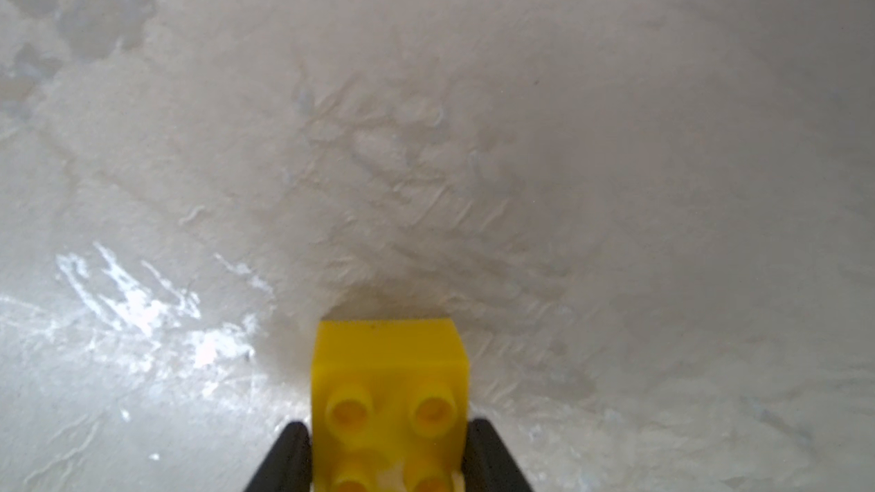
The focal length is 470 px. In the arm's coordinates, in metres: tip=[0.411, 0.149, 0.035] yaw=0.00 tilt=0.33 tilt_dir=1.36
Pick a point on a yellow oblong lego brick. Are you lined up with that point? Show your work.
Yellow oblong lego brick: pixel (390, 360)
Spot straight below the gripper: (390, 455)
Offset right in the image ≈ -0.001 m
Offset up in the image ≈ 0.020 m
Image right, in the arm's axes = (cos(yaw), sin(yaw)) = (cos(0.00), sin(0.00)) = (1.000, 0.000)
Image up, in the arm's axes = (-sin(yaw), cos(yaw)) = (0.000, 1.000)
Move = offset right · image right + offset up · image up = -0.001 · (1.000, 0.000) + 0.020 · (0.000, 1.000) = (-0.001, 0.020) m
New position = tip + move = (0.411, 0.149) + (-0.001, 0.020) = (0.410, 0.169) m
Length of the move = √((-0.001)² + 0.020²) = 0.02002 m
Lined up (within 0.02 m)? 0.02002 ≥ 0.02, so no
